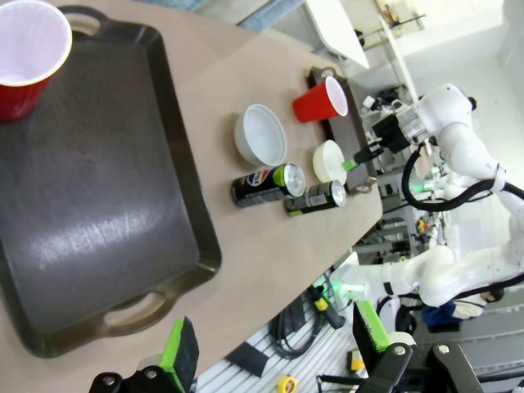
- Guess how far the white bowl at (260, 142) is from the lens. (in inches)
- roughly 22 in
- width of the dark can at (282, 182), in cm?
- roughly 5 cm
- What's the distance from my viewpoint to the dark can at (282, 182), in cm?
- roughly 44 cm
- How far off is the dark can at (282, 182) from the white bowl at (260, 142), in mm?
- roughly 160 mm
